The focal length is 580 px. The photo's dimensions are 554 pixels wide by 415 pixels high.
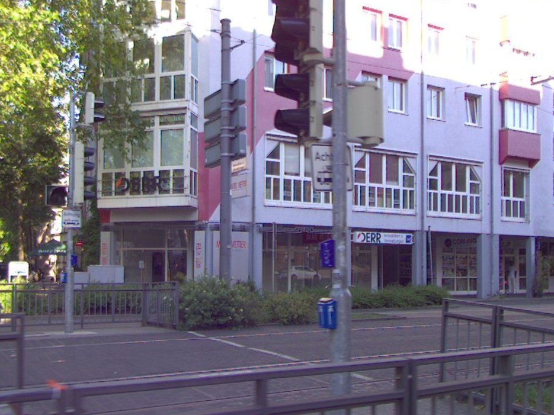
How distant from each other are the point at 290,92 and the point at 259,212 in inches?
704

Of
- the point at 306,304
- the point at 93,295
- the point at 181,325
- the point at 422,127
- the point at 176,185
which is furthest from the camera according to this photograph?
the point at 422,127

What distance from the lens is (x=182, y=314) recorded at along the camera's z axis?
11578mm

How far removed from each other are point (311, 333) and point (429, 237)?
22.5 m

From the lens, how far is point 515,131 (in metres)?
30.5

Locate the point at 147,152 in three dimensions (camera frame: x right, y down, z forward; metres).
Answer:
(-4.68, -1.92, 20.89)

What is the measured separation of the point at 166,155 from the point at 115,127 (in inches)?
89.5

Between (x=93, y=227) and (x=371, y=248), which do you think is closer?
(x=93, y=227)

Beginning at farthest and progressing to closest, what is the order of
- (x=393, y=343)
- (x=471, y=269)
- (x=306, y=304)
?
(x=471, y=269)
(x=306, y=304)
(x=393, y=343)

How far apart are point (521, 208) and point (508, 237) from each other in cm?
263

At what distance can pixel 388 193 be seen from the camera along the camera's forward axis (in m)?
26.2

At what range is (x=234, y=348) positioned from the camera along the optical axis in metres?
8.80

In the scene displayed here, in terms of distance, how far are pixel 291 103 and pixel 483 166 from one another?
26916mm

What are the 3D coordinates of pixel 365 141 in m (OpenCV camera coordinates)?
(0.66, -0.47, 4.55)

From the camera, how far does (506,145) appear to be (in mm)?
30126

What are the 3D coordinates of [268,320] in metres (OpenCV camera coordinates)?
(-0.20, 2.41, 12.80)

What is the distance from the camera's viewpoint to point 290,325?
40.0 ft

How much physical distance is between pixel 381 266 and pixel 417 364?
27.5m

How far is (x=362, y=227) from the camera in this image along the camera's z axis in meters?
29.2

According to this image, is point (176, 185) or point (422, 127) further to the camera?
point (422, 127)

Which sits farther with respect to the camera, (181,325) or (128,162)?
(128,162)

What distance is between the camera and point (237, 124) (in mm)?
12806

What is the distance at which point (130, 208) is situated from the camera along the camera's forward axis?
21.8 metres
